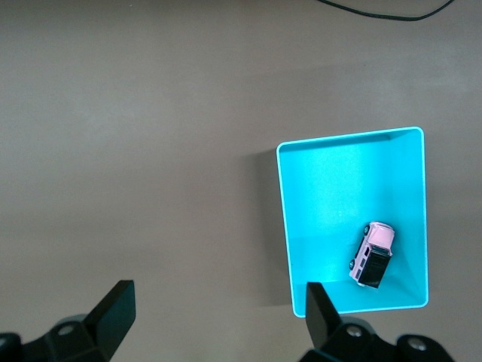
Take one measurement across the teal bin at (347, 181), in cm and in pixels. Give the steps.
True size ≈ 25.7 cm
Opposite edges: (285, 230), (426, 216)
Apparent size = √((426 - 285)² + (230 - 216)²) = 142 px
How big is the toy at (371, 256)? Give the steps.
True size ≈ 12.7 cm
Opposite edges: (360, 284), (385, 224)
Apparent size = √((385 - 360)² + (284 - 224)²) = 65 px
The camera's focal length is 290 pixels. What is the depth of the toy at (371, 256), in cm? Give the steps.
Depth = focal length × true size / apparent size = 290 × 12.7 / 65 = 56.7 cm
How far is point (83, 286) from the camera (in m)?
0.65
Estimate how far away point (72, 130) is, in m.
0.60
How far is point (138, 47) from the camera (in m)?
0.57
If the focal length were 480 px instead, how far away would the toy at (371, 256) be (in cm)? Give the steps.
Depth = focal length × true size / apparent size = 480 × 12.7 / 65 = 93.8 cm
